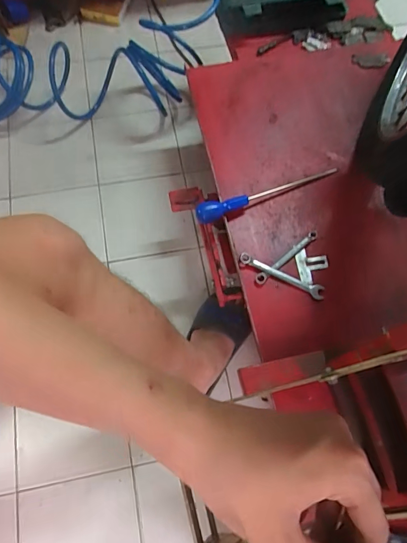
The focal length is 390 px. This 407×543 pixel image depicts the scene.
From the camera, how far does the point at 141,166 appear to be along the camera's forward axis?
901 mm

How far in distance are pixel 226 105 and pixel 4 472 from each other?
2.518 ft

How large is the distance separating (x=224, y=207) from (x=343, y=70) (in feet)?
1.293

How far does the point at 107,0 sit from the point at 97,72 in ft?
0.586

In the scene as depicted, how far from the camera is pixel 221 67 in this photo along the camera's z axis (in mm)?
766

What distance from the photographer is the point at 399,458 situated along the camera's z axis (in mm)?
489

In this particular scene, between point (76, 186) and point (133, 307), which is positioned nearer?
point (133, 307)

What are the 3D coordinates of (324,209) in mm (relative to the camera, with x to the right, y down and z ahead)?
(210, -108, 671)

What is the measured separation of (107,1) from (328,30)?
1.900 feet

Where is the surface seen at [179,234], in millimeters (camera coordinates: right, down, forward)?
(-51, -79, 837)

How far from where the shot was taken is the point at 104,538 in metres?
0.649

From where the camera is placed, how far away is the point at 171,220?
842 millimetres

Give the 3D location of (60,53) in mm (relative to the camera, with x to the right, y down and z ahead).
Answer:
(-319, -487, 865)

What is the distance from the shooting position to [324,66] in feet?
2.522

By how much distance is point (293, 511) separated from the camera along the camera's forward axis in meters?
0.196

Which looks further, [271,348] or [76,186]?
[76,186]

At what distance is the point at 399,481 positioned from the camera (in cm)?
47.1

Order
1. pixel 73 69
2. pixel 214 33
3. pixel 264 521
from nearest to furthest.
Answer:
pixel 264 521 < pixel 214 33 < pixel 73 69

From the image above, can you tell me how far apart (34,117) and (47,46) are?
278mm

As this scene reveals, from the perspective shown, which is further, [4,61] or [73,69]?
[73,69]

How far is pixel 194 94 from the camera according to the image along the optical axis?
742mm

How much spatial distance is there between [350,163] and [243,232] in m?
0.232

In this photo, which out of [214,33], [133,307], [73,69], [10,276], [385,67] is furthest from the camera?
[73,69]
